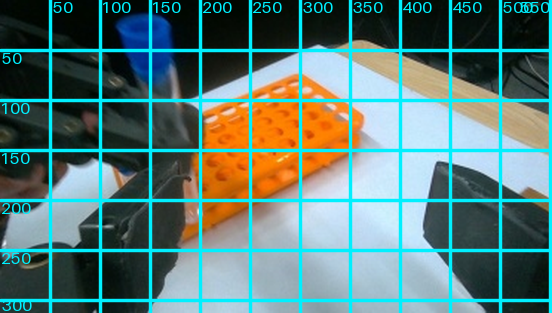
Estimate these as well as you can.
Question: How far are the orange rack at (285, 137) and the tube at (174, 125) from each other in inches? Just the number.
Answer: 7.8

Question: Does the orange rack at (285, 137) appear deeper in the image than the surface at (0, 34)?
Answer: Yes.

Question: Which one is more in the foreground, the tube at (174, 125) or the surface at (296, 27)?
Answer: tube at (174, 125)

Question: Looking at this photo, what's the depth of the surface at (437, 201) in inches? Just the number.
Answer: 3.4

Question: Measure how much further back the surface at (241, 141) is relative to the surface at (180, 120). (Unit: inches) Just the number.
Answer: 7.5

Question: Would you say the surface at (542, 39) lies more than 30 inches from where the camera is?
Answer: Yes.

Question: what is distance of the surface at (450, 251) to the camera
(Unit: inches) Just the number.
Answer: 3.2

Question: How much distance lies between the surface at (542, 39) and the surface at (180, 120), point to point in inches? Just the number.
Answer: 80.5

